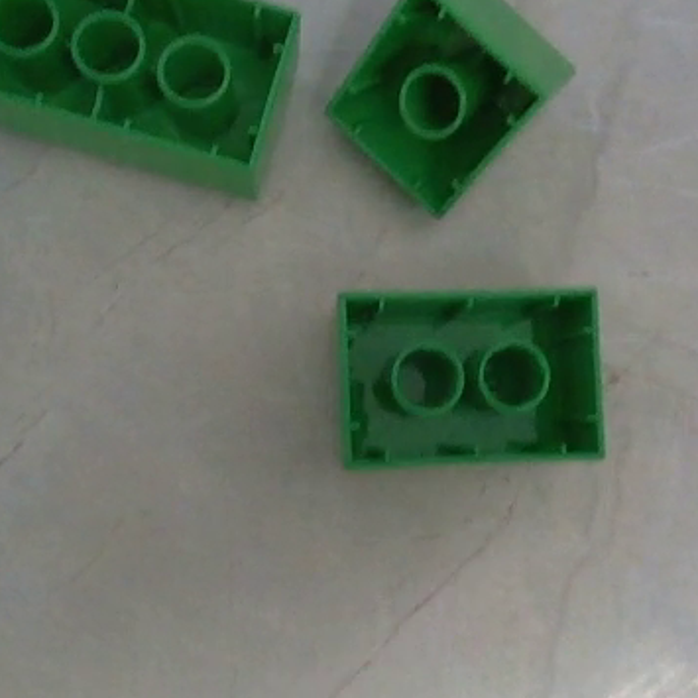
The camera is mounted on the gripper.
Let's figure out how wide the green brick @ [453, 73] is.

About 3.8cm.

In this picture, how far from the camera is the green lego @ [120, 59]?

About 14.9cm.

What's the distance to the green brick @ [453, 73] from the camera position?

About 13.9cm.

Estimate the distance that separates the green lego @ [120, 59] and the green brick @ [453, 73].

About 6.4cm.

